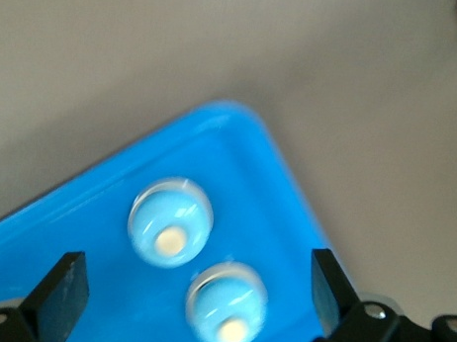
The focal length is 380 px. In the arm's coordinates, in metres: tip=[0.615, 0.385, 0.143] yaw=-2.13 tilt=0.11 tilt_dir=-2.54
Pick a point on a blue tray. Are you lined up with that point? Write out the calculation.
Blue tray: pixel (218, 146)
Where the gripper would land: (190, 165)
Offset right in the picture ~ 0.022 m
Offset up in the picture ~ 0.015 m
Picture right, in the arm's axes = (cos(yaw), sin(yaw)) = (cos(-2.13), sin(-2.13)) = (-0.531, -0.848)
Picture up, in the arm's axes = (-sin(yaw), cos(yaw)) = (0.848, -0.531)
Move = offset right * picture right + offset up * picture up = 0.022 * (-0.531, -0.848) + 0.015 * (0.848, -0.531) = (0.001, -0.027) m
New position = tip + move = (0.615, 0.385) + (0.001, -0.027) = (0.616, 0.358) m
Length of the move = sqrt(0.001**2 + (-0.027)**2) = 0.027 m
Lined up (within 0.02 m)? 0.027 >= 0.02, so no
